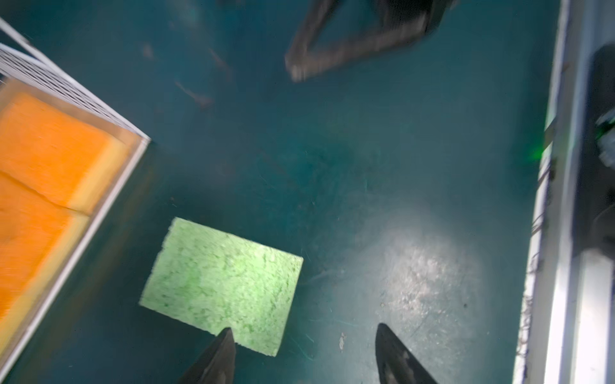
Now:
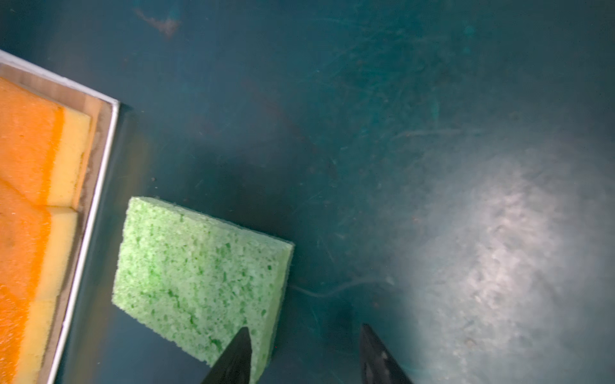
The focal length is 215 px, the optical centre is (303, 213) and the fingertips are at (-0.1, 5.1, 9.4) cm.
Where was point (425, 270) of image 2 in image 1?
[361, 266]
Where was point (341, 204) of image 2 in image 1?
[316, 227]
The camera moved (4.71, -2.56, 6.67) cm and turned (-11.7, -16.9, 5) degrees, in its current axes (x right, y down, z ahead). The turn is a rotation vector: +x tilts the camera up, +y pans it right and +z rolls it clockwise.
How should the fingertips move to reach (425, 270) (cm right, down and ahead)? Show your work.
Match in image 1: (361, 266)
Lens distortion: small
Corrected for the turn = (361, 266) rotated by (11.7, 16.9, -5) degrees = (438, 216)
Disparity in y = 216 - 270 = -54 px
Pixels from centre = 216 - 213 = 3 px
Depth = (focal length * move down - pixels from centre * move ahead) / disparity = (215 * (-2.56) - 3 * 6.67) / (-54) = (-550.4 - 20.01) / (-54) = -570.41 / (-54) = 10.6 cm
Right of the camera ≈ 6.0 cm
Down from the camera ≈ 2.6 cm
From the fingertips = (right, down, depth) - fingertips = (6.0, 2.6, 10.6) - (-0.1, 5.1, 9.4) = (6.1, -2.5, 1.2) cm
Would closing now pinch that exact spot? no
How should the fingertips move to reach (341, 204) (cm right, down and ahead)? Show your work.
Match in image 1: (316, 227)
Lens distortion: small
Corrected for the turn = (316, 227) rotated by (11.7, 16.9, -5) degrees = (383, 178)
Disparity in x = 383 - 341 = 42 px
Pixels from centre = 383 - 303 = 80 px
Depth = (focal length * move right - pixels from centre * move ahead) / disparity = (215 * 4.71 - 80 * 6.67) / 42 = (1012.65 - 533.6) / 42 = 479.05 / 42 = 11.4 cm
Right of the camera = (x - centre x) * depth / focal length = (341 - 303) * 11.4 / 215 = 2.0 cm
Down from the camera = (y - centre y) * depth / focal length = (204 - 213) * 11.4 / 215 = -0.5 cm
From the fingertips = (right, down, depth) - fingertips = (2.0, -0.5, 11.4) - (-0.1, 5.1, 9.4) = (2.1, -5.6, 2.0) cm
Would closing now pinch that exact spot? no
